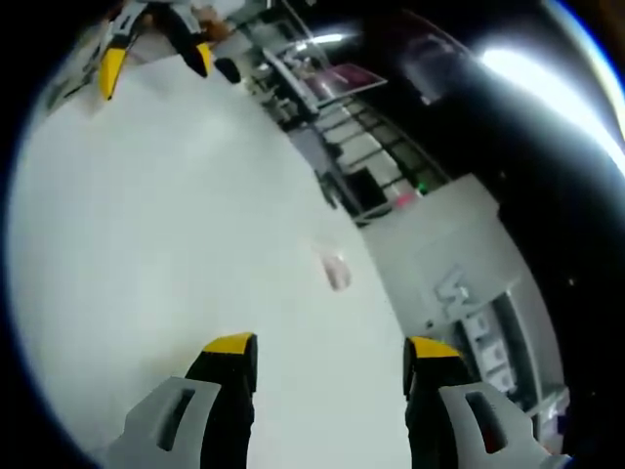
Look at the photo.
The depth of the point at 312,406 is 16.2 cm.
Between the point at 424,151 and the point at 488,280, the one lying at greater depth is the point at 424,151.
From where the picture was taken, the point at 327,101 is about 51.5 cm away.
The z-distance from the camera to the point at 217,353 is 7.5 cm.
